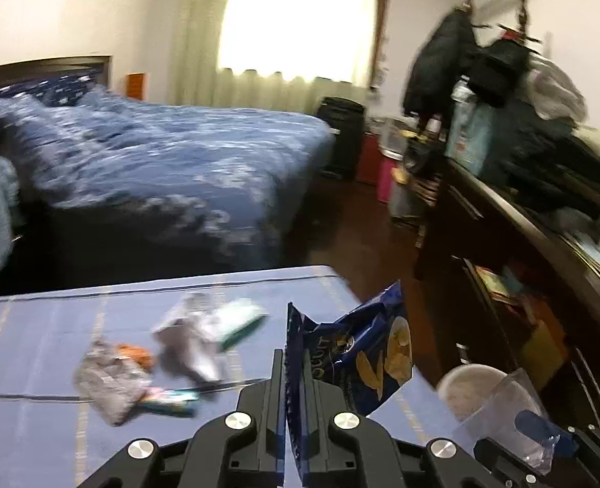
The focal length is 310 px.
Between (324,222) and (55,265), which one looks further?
(324,222)

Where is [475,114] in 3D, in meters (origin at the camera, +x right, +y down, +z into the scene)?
(0.665, -0.512, 0.988)

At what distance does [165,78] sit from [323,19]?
1788mm

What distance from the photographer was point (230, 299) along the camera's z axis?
0.395m

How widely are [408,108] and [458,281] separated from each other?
3.587ft

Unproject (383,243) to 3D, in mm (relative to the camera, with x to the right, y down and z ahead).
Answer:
(506, -9, 1856)

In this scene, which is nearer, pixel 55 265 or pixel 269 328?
pixel 269 328

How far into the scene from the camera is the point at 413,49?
2481 millimetres

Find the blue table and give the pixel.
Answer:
(40, 439)

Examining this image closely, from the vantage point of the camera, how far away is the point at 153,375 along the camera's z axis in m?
0.266

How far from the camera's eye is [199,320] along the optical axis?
0.991 feet

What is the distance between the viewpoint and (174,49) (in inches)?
108.17

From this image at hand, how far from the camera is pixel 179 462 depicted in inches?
2.35

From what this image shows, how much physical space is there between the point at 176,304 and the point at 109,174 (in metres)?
0.429

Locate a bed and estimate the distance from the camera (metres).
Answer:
(152, 163), 0.645 metres

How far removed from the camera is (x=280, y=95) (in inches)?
113.83

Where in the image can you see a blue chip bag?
(364,352)

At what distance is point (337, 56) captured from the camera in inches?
104.50

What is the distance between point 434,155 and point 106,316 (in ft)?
5.768

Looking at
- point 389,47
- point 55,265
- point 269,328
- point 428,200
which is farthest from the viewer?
point 389,47

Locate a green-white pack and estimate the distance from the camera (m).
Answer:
(241,321), 0.347 m

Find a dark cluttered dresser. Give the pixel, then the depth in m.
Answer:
(550,255), 0.527 m
